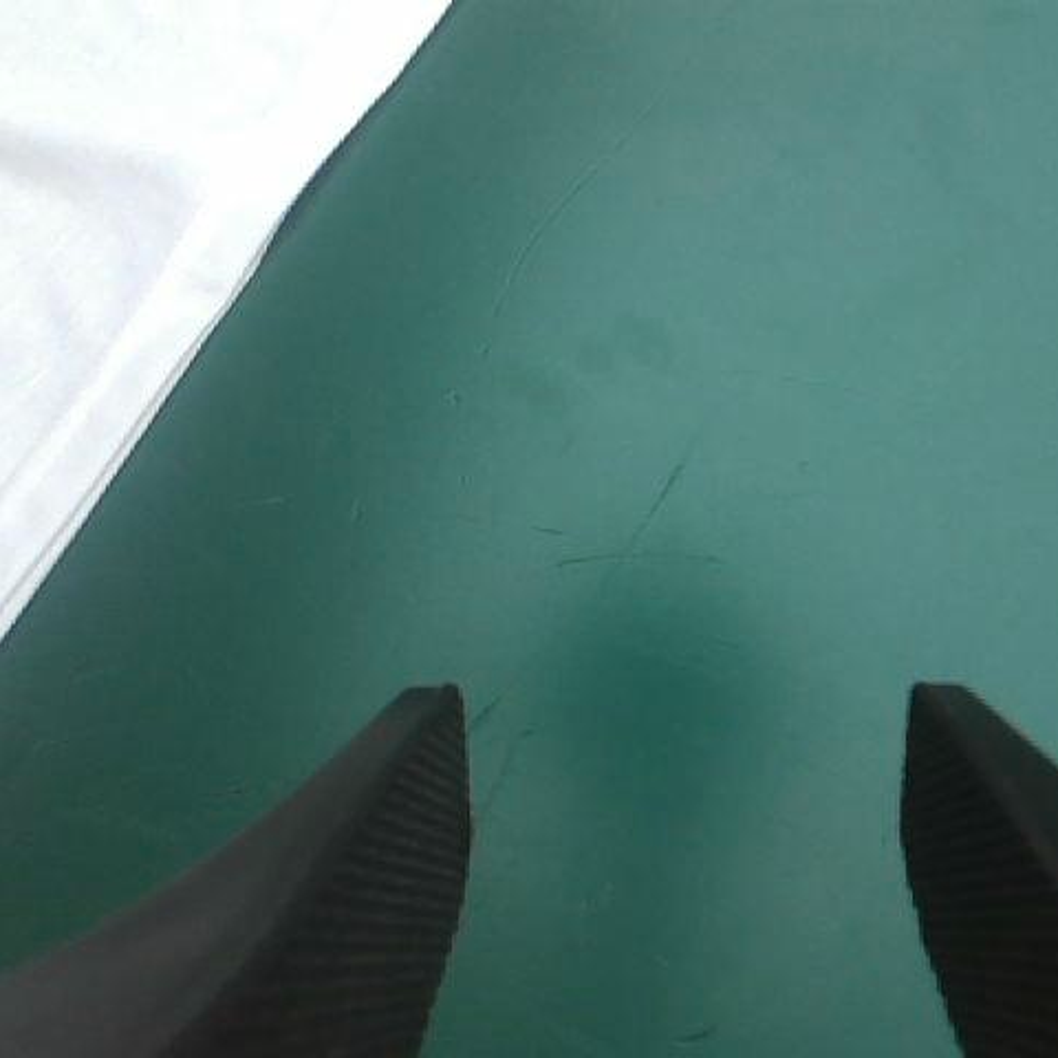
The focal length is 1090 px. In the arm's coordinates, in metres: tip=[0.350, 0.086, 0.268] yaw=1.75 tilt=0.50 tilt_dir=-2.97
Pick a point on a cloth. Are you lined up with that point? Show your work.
Cloth: pixel (146, 137)
Spot straight below the gripper: (663, 683)
Offset right in the picture ≈ -0.156 m
Offset up in the picture ≈ 0.158 m
Picture right, in the arm's axes = (cos(yaw), sin(yaw)) = (cos(1.75), sin(1.75)) = (-0.178, 0.984)
Picture up, in the arm's axes = (-sin(yaw), cos(yaw)) = (-0.984, -0.178)
Move = offset right * picture right + offset up * picture up = -0.156 * (-0.178, 0.984) + 0.158 * (-0.984, -0.178) = (-0.128, -0.182) m
Target = tip + move = (0.350, 0.086) + (-0.128, -0.182) = (0.222, -0.096) m
Length of the move = sqrt((-0.128)^2 + (-0.182)^2) = 0.223 m
Lined up (within 0.02 m)? 0.223 >= 0.02, so no
